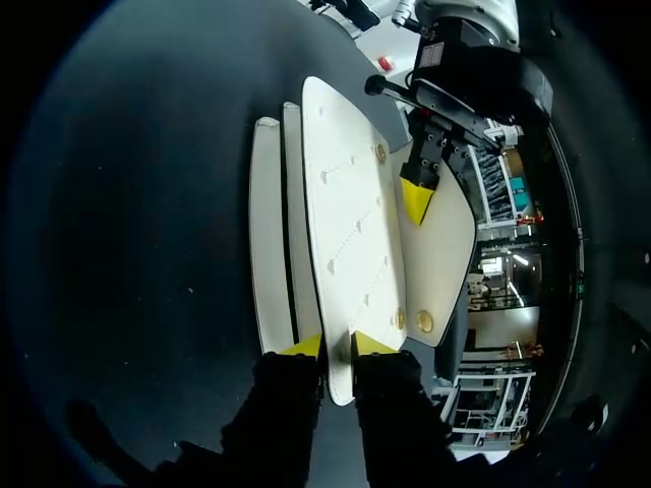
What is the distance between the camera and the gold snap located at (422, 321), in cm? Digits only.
17.0
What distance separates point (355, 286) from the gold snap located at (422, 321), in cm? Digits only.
8.4
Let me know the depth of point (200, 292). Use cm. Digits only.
10.2
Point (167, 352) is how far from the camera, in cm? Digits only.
7.8
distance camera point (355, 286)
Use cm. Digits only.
13.0
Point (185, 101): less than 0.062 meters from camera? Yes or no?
no
